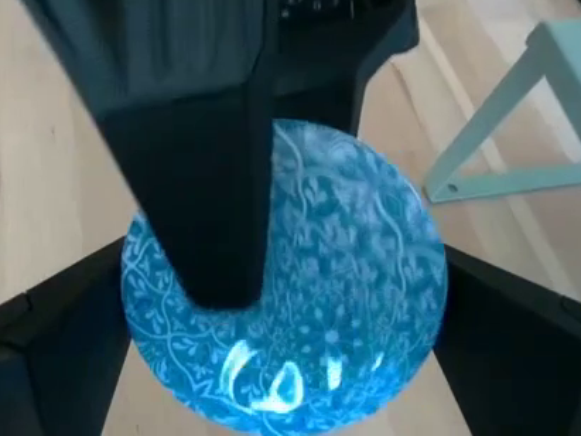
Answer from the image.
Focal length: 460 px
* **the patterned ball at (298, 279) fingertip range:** 25 millimetres
